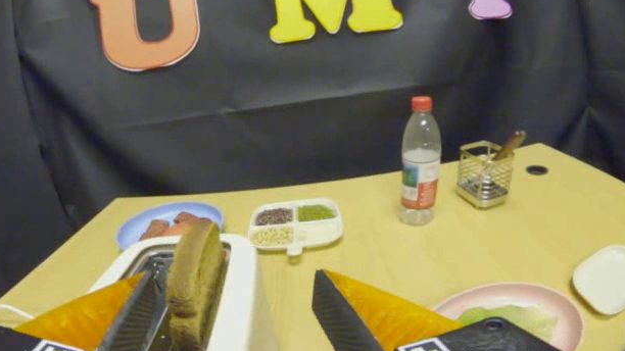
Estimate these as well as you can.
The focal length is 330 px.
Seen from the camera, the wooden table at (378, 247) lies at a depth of 50.8 centimetres.
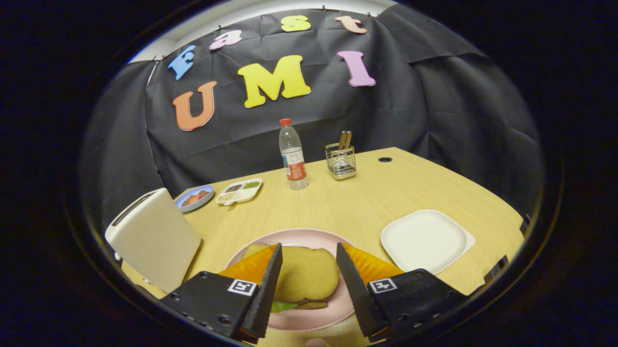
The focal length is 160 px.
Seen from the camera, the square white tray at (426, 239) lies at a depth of 18.3 centimetres.
